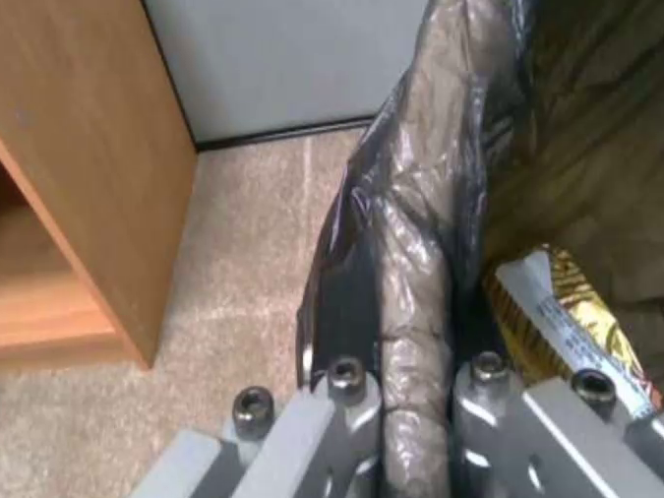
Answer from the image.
Depth of the point at (382, 82) from the viewer?
29.0 in
Depth of the point at (146, 321) from the viewer?
25.0 in
Depth of the point at (342, 36) from the viewer?
27.2 in
Depth of the point at (402, 29) from the viewer?
26.6 in
